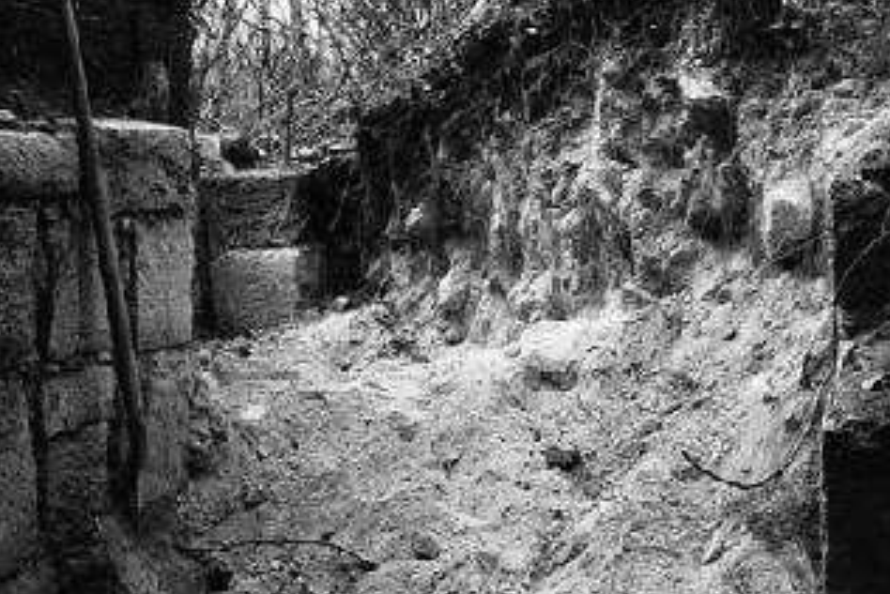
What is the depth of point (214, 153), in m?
2.434
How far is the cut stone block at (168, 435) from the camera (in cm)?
238.1
